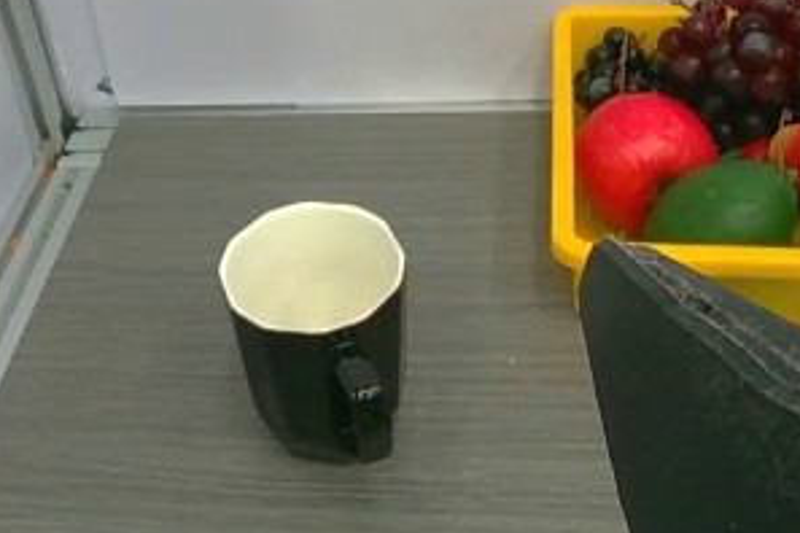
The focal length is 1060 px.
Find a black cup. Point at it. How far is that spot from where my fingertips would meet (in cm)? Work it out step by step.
Where the fingertips would meet: at (291, 270), depth ≈ 14.9 cm
Black cup: at (316, 275), depth ≈ 51.2 cm
Forward = object depth - fingertip depth = 51.2 - 14.9 = 36.3 cm
Right of the fingertips ≈ 0.4 cm
Down from the fingertips ≈ 4.7 cm
Straight-line distance = sqrt(forward^2 + right^2 + down^2) = sqrt(36.3^2 + 0.4^2 + 4.7^2) = 36.6 cm
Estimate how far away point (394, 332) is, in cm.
46.8
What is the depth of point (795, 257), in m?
0.507
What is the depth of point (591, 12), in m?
0.706
